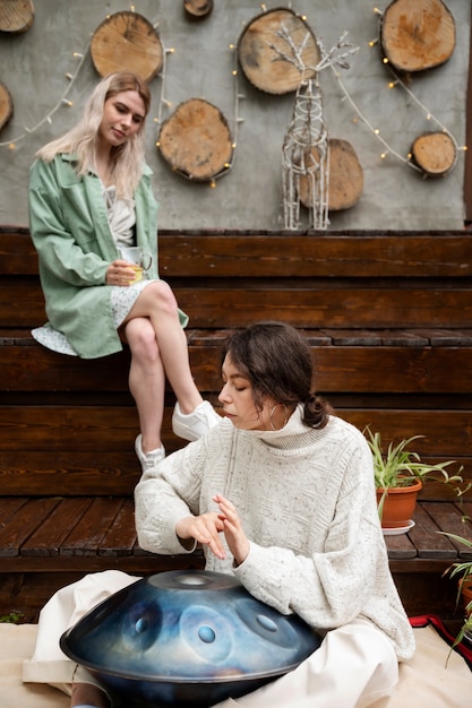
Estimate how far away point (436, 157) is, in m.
4.328
